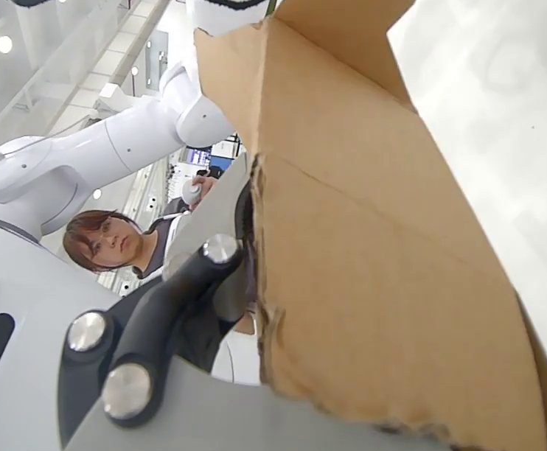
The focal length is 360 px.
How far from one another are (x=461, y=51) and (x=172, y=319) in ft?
1.151

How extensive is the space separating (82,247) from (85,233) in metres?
0.039

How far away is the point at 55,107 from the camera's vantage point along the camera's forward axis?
17.149 ft

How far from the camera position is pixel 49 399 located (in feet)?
1.144

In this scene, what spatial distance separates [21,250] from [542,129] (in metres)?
0.500

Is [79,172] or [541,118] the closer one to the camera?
[541,118]

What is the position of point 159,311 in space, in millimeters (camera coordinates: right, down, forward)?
(-23, 16, 73)

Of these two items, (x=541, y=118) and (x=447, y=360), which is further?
(x=541, y=118)

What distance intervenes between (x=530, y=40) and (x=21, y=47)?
20.558 feet

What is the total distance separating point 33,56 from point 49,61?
0.273 m

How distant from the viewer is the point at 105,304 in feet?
1.388

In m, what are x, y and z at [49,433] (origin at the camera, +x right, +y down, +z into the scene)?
(-0.203, 0.187, 0.343)

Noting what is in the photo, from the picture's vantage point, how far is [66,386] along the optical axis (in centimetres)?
7.0

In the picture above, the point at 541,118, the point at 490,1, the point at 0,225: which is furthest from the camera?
the point at 0,225

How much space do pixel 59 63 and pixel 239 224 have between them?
6726mm

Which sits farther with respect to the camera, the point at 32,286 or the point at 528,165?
the point at 32,286

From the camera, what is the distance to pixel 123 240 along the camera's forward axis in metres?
1.055

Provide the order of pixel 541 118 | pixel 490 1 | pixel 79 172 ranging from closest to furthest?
pixel 541 118, pixel 490 1, pixel 79 172

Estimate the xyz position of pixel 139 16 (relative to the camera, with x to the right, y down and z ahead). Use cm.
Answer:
(-257.7, -388.3, 587.6)

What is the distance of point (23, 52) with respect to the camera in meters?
4.572

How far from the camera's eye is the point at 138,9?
5938 mm

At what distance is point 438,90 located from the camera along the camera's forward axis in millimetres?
337

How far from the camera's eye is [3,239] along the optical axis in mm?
387
